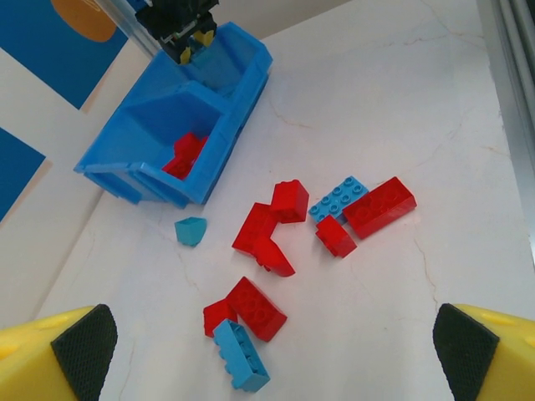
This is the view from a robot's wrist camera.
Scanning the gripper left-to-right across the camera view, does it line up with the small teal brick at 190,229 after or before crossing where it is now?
Before.

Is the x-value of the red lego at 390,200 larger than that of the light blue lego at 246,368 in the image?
Yes.

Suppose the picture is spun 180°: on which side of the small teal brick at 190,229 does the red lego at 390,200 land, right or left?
Left.

